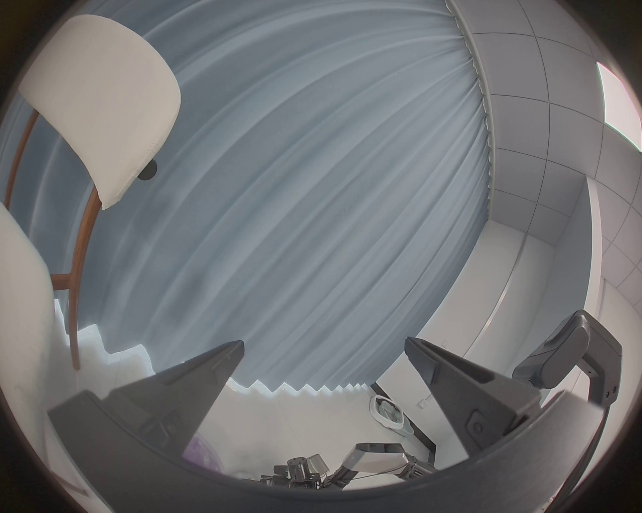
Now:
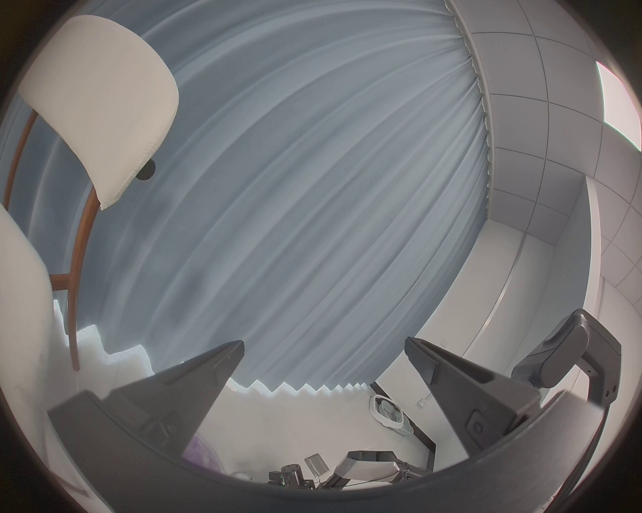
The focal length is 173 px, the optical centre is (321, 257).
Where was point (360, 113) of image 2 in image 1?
[361, 114]
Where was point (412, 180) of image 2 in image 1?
[413, 181]
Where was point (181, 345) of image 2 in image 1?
[182, 345]
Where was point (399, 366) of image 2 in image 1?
[400, 366]
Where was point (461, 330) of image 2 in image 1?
[462, 331]
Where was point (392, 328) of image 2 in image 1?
[393, 329]
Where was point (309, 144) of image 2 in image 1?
[311, 145]
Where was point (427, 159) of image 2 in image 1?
[428, 160]
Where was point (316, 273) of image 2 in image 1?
[317, 273]
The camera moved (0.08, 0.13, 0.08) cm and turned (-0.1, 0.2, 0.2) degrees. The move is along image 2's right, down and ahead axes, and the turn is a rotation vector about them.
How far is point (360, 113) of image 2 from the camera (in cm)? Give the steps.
In image 1: (361, 114)
Lens distortion: too large to triangulate
Depth ≈ 45.1 cm
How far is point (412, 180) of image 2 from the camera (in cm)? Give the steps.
In image 1: (413, 181)
Lens distortion: too large to triangulate
Depth ≈ 67.5 cm
